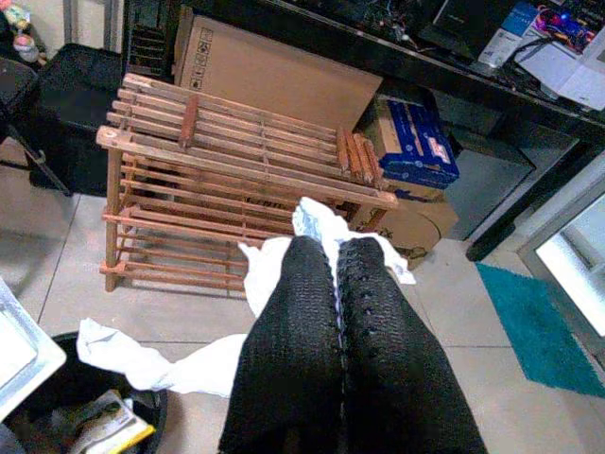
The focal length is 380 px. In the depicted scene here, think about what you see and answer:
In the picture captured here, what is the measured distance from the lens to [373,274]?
2.99 inches

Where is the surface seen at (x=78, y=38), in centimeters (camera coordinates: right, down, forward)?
(-79.8, -65.0, 135.8)

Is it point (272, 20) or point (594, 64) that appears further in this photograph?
point (594, 64)

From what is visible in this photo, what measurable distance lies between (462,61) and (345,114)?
0.33 metres

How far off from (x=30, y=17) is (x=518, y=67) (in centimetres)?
158.6

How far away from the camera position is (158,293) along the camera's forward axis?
97.2cm

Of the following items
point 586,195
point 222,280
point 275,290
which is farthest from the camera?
point 586,195

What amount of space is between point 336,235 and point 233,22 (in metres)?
0.83

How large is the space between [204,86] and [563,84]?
3.250ft

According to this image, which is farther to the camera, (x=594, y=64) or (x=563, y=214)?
(x=563, y=214)

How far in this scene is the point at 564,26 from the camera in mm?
1096

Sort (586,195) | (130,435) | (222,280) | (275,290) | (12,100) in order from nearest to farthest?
1. (275,290)
2. (130,435)
3. (12,100)
4. (222,280)
5. (586,195)

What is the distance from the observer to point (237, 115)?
85.6 centimetres

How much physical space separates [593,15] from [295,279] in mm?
1475

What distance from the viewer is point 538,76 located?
1.13 m

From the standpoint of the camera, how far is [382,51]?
2.917ft

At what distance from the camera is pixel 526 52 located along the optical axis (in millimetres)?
1142

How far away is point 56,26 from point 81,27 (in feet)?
0.25

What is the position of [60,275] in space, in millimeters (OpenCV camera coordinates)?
(-582, 136, 914)

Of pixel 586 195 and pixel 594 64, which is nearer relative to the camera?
pixel 594 64

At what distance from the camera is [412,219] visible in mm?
1186

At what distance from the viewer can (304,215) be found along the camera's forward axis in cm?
11.5

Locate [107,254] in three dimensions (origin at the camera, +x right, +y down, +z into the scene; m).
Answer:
(-0.434, 0.079, 0.846)
